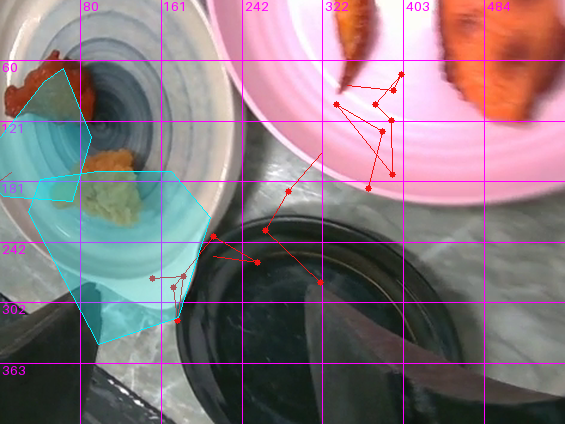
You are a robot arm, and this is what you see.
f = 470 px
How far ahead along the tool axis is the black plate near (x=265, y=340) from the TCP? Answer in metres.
0.042 m
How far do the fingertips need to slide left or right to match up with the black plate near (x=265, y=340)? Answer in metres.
0.030 m to the right
